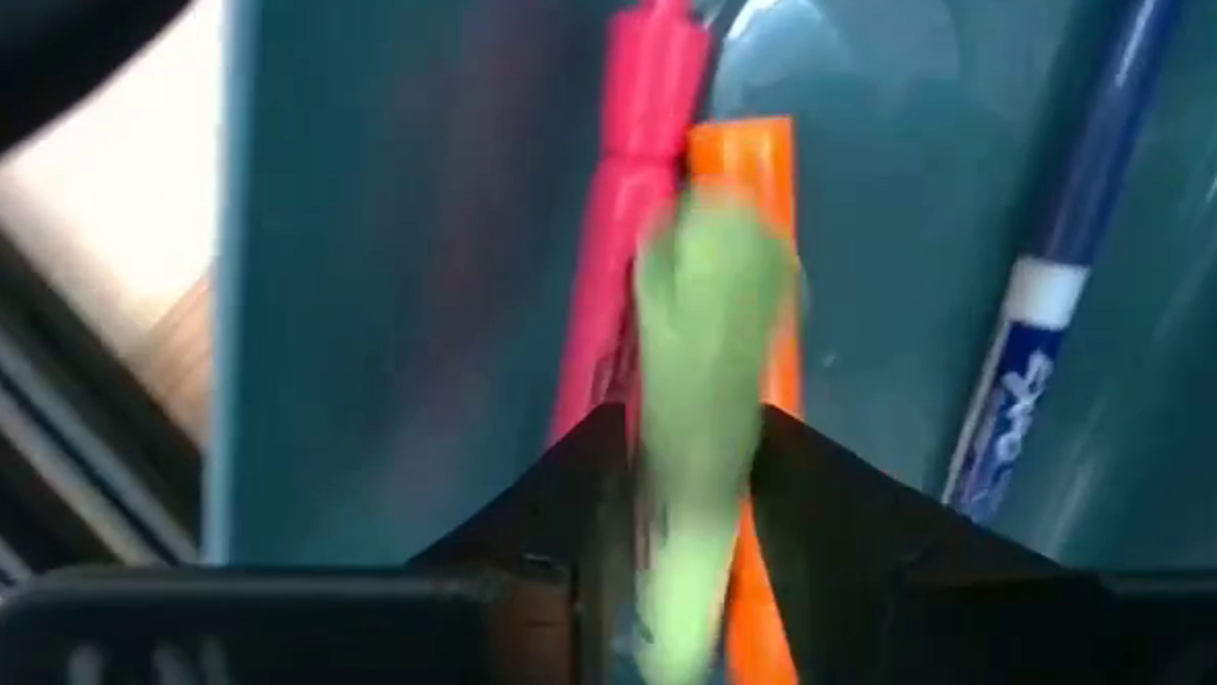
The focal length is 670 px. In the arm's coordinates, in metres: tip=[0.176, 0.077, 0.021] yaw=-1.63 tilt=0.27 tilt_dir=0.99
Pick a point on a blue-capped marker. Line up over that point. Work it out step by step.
Blue-capped marker: at (1059, 252)
Going straight down, the gripper lands at: (691, 437)
Error right in the image: about 0.061 m
Error up in the image: about 0.028 m
Image right, in the arm's axes = (cos(yaw), sin(yaw)) = (cos(-1.63), sin(-1.63)) = (-0.059, -0.998)
Image up, in the arm's axes = (-sin(yaw), cos(yaw)) = (0.998, -0.059)
Move = error right * image right + error up * image up = 0.061 * (-0.059, -0.998) + 0.028 * (0.998, -0.059) = (0.024, -0.063) m
Goal = tip + move = (0.176, 0.077) + (0.024, -0.063) = (0.200, 0.014) m
Length of the move = sqrt(0.024^2 + (-0.063)^2) = 0.067 m
Lined up before moving (within 0.02 m)? 0.067 >= 0.02, so no
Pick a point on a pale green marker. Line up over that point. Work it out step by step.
Pale green marker: at (698, 335)
Going straight down, the gripper lands at: (691, 437)
Error right in the image: about 0.002 m
Error up in the image: about 0.019 m
Image right, in the arm's axes = (cos(yaw), sin(yaw)) = (cos(-1.63), sin(-1.63)) = (-0.059, -0.998)
Image up, in the arm's axes = (-sin(yaw), cos(yaw)) = (0.998, -0.059)
Move = error right * image right + error up * image up = 0.002 * (-0.059, -0.998) + 0.019 * (0.998, -0.059) = (0.019, -0.003) m
Goal = tip + move = (0.176, 0.077) + (0.019, -0.003) = (0.195, 0.074) m
Length of the move = sqrt(0.019^2 + (-0.003)^2) = 0.019 m
Lined up before moving (within 0.02 m)? 0.019 < 0.02, so yes
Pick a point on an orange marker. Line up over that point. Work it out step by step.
Orange marker: at (760, 172)
Going straight down, the gripper lands at: (691, 437)
Error right in the image: about 0.009 m
Error up in the image: about 0.042 m
Image right, in the arm's axes = (cos(yaw), sin(yaw)) = (cos(-1.63), sin(-1.63)) = (-0.059, -0.998)
Image up, in the arm's axes = (-sin(yaw), cos(yaw)) = (0.998, -0.059)
Move = error right * image right + error up * image up = 0.009 * (-0.059, -0.998) + 0.042 * (0.998, -0.059) = (0.041, -0.011) m
Goal = tip + move = (0.176, 0.077) + (0.041, -0.011) = (0.217, 0.066) m
Length of the move = sqrt(0.041^2 + (-0.011)^2) = 0.042 m
Lined up before moving (within 0.02 m)? 0.042 >= 0.02, so no
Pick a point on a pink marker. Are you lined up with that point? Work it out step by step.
Pink marker: at (636, 213)
Going straight down, the gripper lands at: (691, 437)
Error right in the image: about -0.012 m
Error up in the image: about 0.035 m
Image right, in the arm's axes = (cos(yaw), sin(yaw)) = (cos(-1.63), sin(-1.63)) = (-0.059, -0.998)
Image up, in the arm's axes = (-sin(yaw), cos(yaw)) = (0.998, -0.059)
Move = error right * image right + error up * image up = -0.012 * (-0.059, -0.998) + 0.035 * (0.998, -0.059) = (0.036, 0.010) m
Goal = tip + move = (0.176, 0.077) + (0.036, 0.010) = (0.212, 0.087) m
Length of the move = sqrt(0.036^2 + 0.010^2) = 0.037 m
Lined up (within 0.02 m)? 0.037 >= 0.02, so no
